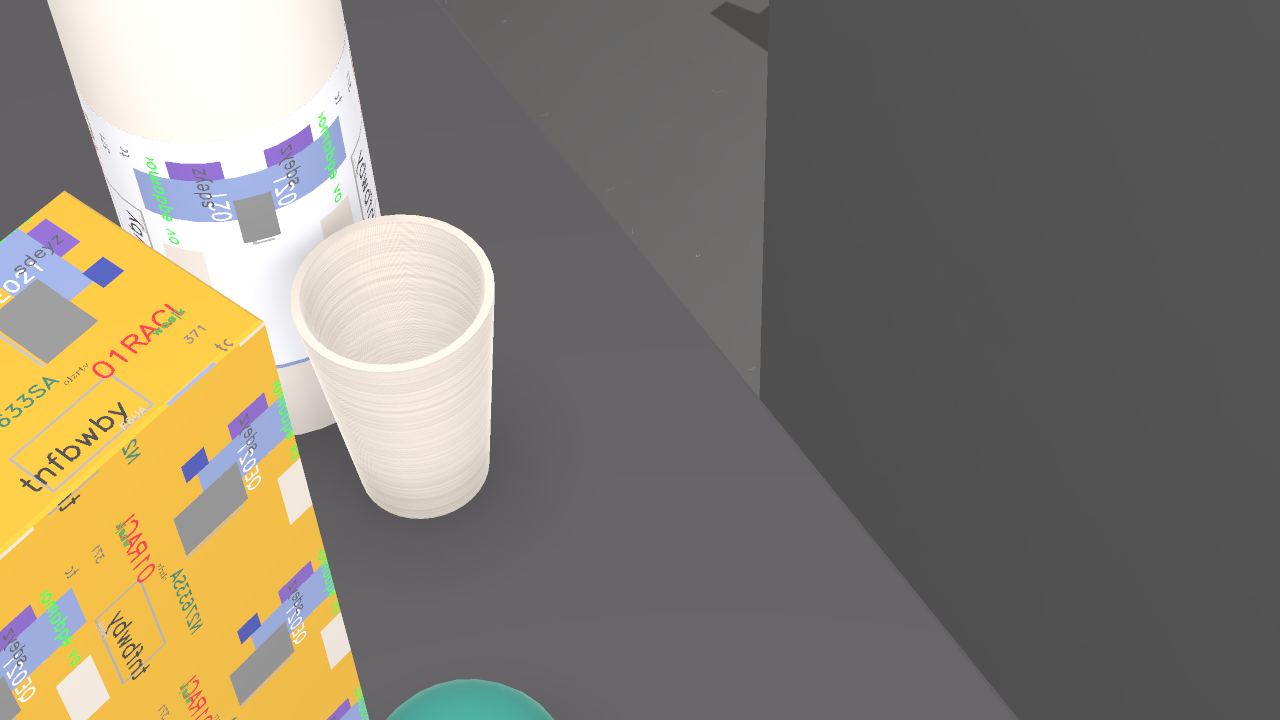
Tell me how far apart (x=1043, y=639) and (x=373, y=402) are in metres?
0.894

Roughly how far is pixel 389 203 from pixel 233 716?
0.381 m

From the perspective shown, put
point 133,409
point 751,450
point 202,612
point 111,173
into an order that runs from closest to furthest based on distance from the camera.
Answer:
point 133,409 < point 202,612 < point 111,173 < point 751,450

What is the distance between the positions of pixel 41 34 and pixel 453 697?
0.416 m

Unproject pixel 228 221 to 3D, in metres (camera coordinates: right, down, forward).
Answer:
(-0.133, -0.045, 0.699)

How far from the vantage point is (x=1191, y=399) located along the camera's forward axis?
118.8 cm

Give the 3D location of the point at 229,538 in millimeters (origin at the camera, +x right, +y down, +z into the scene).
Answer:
(-89, 39, 468)

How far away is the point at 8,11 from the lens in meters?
0.936

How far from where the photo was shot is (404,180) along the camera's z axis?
2.850 ft

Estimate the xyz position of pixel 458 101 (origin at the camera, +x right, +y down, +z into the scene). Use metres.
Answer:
(-0.075, -0.107, 0.895)

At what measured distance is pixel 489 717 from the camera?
0.646 m

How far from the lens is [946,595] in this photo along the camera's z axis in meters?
1.618

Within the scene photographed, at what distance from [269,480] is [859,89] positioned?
95.7 centimetres

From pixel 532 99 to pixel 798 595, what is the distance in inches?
54.36

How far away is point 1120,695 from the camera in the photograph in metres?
1.430

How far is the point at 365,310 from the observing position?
747 mm

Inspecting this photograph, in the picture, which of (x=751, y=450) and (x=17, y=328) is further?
(x=751, y=450)

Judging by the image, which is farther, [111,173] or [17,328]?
[111,173]

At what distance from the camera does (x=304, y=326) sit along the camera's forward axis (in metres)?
0.697

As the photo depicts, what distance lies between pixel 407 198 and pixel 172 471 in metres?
0.434

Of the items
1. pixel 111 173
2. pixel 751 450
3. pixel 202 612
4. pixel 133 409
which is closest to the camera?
pixel 133 409

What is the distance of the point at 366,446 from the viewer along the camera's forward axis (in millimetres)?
731
